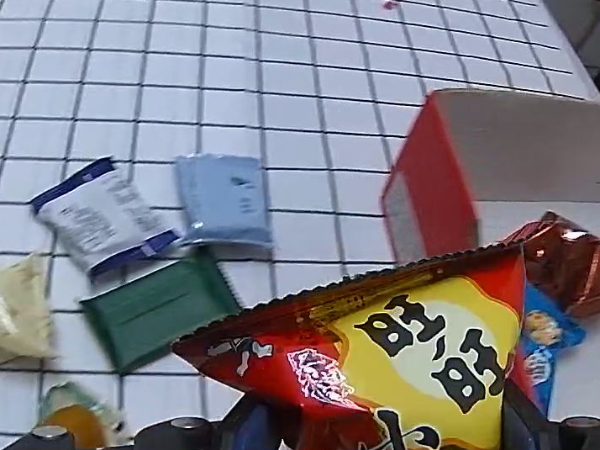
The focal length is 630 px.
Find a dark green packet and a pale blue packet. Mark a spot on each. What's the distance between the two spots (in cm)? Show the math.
Dark green packet: pixel (137, 320), depth ≈ 34.3 cm
Pale blue packet: pixel (221, 192), depth ≈ 40.0 cm
Difference in the image plane ≈ 8.6 cm
Depth difference = 40.0 − 34.3 = 5.7 cm
Total distance = √(difference in the image plane² + depth difference²) = √(8.6² + 5.7²) = 10.3 cm
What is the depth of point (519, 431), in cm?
11.8
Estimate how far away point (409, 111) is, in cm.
52.3
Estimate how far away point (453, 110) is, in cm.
39.3
